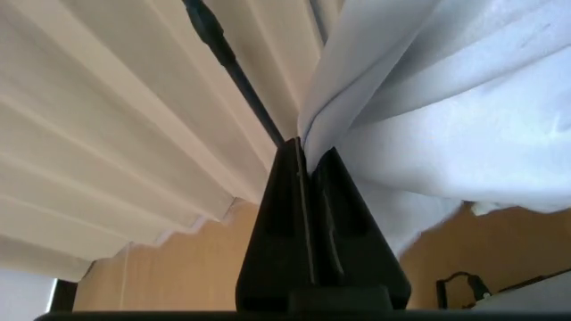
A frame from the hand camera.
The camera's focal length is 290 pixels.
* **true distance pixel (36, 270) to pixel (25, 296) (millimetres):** 119
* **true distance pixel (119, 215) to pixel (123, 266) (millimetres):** 401
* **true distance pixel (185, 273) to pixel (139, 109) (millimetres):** 768
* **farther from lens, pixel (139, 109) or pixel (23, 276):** pixel (23, 276)
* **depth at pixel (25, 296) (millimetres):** 1177
